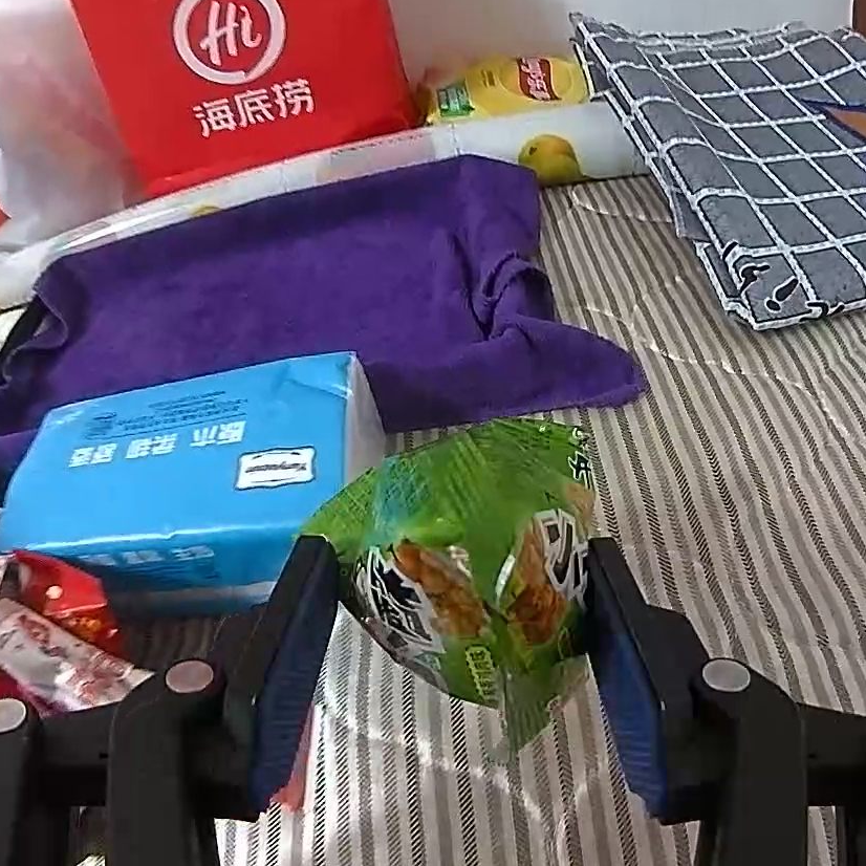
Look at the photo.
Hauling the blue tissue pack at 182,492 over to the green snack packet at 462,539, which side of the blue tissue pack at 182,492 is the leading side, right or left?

right

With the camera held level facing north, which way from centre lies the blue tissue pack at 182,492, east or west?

west

